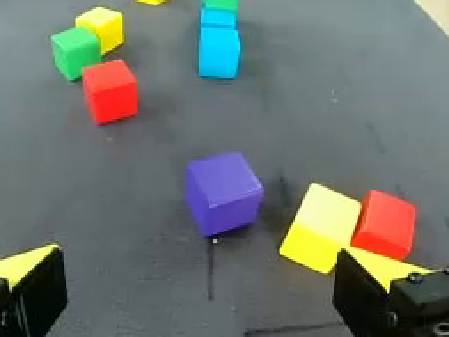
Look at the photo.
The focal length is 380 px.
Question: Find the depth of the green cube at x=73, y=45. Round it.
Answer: 0.27 meters.

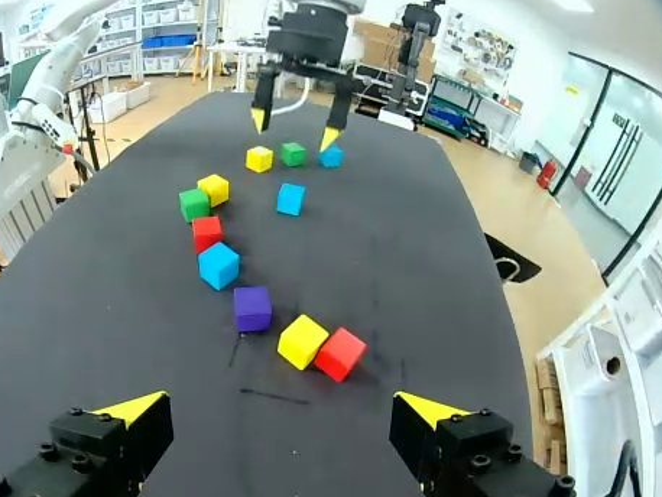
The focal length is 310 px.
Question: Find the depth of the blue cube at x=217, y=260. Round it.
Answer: 0.29 meters.

